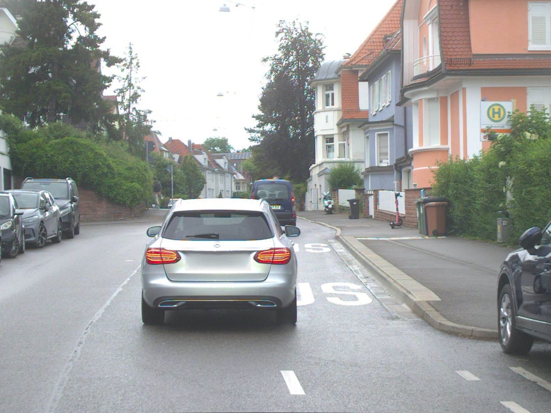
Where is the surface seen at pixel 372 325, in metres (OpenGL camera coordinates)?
(1.12, -1.36, -13.62)

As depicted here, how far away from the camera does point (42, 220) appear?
31.2 meters

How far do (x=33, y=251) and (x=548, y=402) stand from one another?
21.8 m

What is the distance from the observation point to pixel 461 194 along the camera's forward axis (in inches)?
1252

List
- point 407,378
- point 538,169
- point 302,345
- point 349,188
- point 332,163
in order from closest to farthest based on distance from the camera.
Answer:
point 407,378, point 302,345, point 538,169, point 349,188, point 332,163

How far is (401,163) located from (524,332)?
1866 inches

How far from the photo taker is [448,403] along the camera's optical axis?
8.68 metres

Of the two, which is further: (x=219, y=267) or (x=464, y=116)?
(x=464, y=116)

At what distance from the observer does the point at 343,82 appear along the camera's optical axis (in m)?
75.2

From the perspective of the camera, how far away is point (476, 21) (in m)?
42.7

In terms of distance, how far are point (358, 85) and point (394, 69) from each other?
11.8 meters

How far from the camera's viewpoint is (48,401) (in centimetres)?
842

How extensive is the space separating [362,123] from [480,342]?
6048 cm

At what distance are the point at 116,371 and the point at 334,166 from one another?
62.6 meters

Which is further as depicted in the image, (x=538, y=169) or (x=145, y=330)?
(x=538, y=169)

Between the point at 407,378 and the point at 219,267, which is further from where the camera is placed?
the point at 219,267

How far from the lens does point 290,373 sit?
989cm

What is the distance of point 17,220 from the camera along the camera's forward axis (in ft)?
89.4

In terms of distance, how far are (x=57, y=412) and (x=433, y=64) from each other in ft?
129

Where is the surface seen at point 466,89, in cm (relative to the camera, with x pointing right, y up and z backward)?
(700, 426, -4329)

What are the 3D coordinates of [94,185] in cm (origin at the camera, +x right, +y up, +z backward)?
(-829, 97, -5399)

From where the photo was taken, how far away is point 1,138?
161 feet

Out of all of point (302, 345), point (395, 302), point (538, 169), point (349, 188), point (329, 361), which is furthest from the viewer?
point (349, 188)
